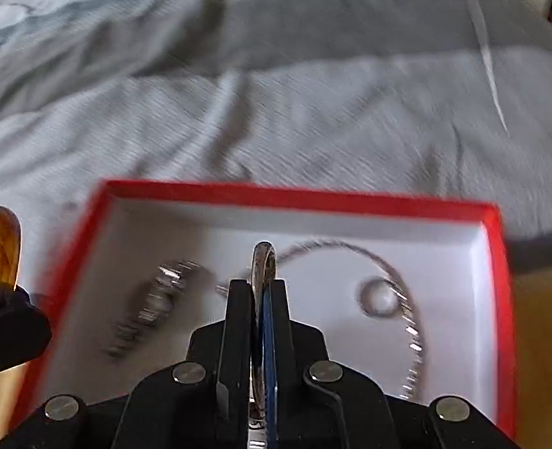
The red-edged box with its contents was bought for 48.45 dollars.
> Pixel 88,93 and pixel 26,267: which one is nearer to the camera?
Pixel 26,267.
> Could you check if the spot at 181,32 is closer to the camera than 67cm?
Yes.
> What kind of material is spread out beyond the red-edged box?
Wrinkled grey fabric
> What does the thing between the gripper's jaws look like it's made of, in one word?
Metal
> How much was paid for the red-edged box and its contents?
48.45 dollars
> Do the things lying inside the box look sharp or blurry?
Somewhat blurry
